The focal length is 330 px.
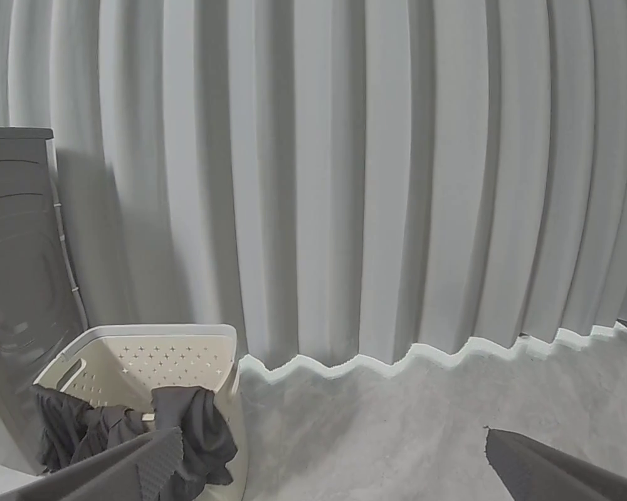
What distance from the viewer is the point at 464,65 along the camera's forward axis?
0.837 metres

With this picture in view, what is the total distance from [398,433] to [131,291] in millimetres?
922

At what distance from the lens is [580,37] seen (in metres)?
0.772

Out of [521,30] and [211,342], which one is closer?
[211,342]

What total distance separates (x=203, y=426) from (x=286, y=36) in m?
0.963

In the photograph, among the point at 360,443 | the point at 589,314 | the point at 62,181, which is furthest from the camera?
the point at 589,314

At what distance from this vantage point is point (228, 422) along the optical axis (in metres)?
0.530

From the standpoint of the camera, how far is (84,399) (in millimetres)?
593

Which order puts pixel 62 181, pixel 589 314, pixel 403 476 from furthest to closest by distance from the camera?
pixel 589 314 → pixel 62 181 → pixel 403 476

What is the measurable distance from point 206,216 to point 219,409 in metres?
0.581

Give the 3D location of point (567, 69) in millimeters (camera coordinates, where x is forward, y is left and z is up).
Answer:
(820, -826, 615)

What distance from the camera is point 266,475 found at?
0.663 metres

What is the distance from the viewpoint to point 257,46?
2.591 ft

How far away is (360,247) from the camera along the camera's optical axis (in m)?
1.004

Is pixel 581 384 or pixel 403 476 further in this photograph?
pixel 581 384

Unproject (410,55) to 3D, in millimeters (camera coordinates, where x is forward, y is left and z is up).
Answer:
(798, -259, 538)

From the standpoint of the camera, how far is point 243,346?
110.1 cm

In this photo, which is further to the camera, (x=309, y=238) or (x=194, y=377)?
(x=309, y=238)

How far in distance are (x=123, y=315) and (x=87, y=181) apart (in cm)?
47.4

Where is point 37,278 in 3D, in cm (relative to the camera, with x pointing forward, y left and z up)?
(68.7, 70.9, -6.2)

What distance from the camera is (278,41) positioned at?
82.3 cm

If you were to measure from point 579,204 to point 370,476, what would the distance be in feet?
3.554

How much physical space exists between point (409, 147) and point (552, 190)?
0.553m
